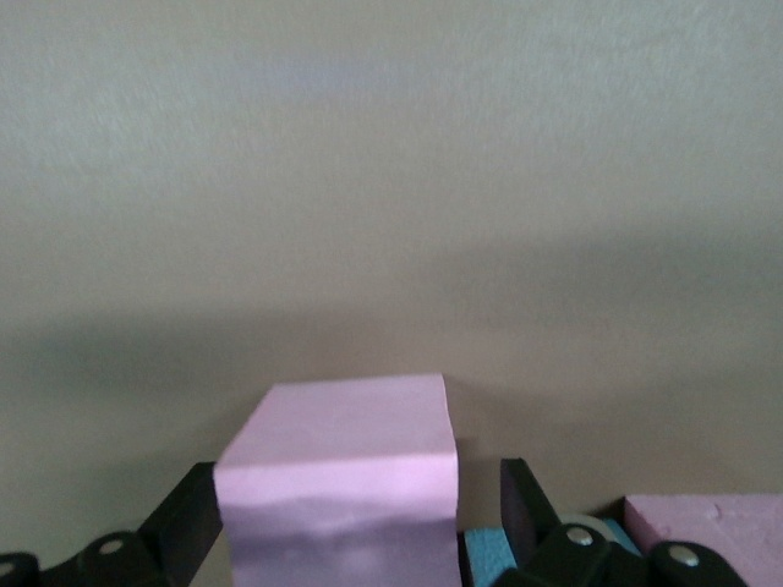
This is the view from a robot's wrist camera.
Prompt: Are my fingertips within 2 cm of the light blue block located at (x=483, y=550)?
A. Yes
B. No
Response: B.

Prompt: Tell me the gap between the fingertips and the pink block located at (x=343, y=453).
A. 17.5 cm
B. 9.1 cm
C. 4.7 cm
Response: C.

